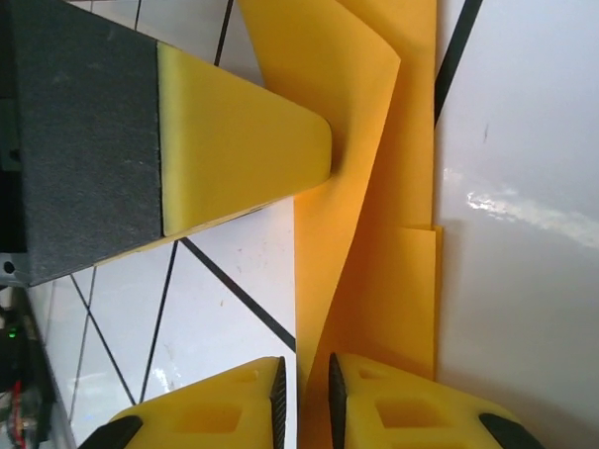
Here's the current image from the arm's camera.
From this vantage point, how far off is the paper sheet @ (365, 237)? ~3.7 inches
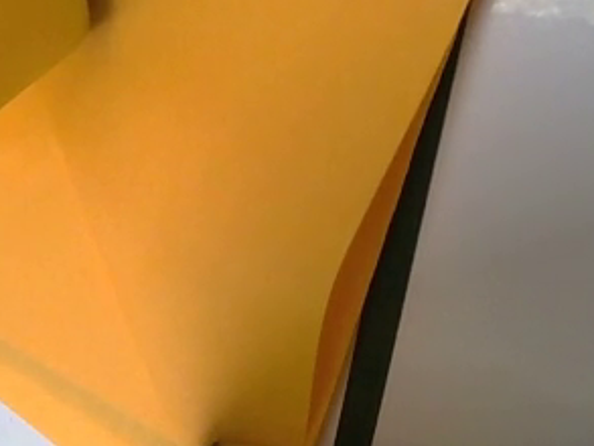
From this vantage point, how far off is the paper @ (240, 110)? ~3.2 inches
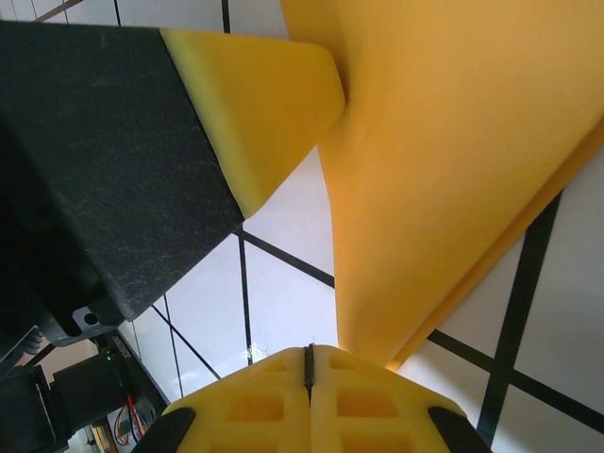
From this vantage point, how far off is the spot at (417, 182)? ~3.3 inches
